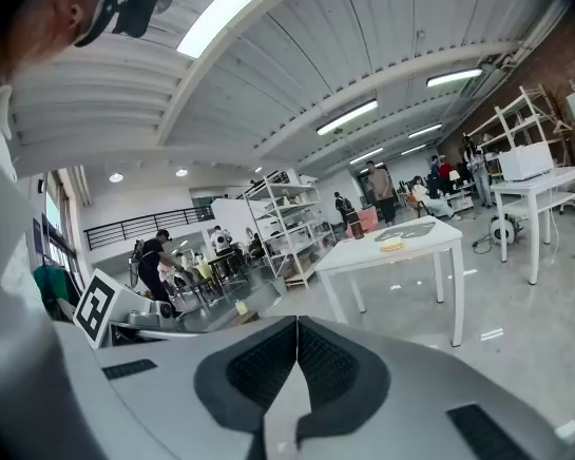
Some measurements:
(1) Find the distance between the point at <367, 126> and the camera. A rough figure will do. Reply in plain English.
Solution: The point at <367, 126> lies at roughly 365 cm from the camera.
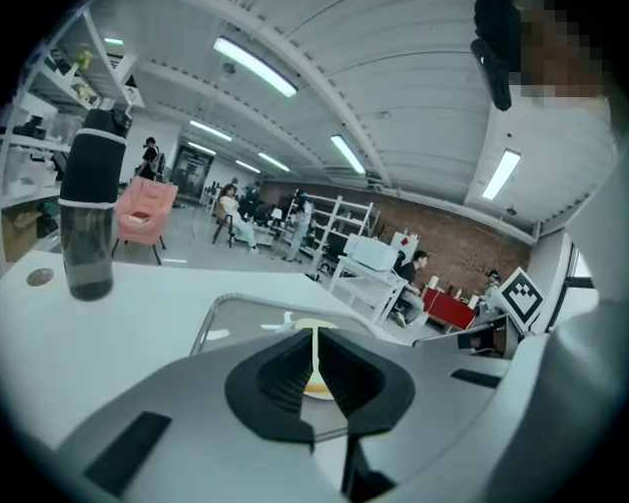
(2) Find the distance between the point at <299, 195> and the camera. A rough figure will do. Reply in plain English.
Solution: The point at <299, 195> lies at roughly 322 cm from the camera.
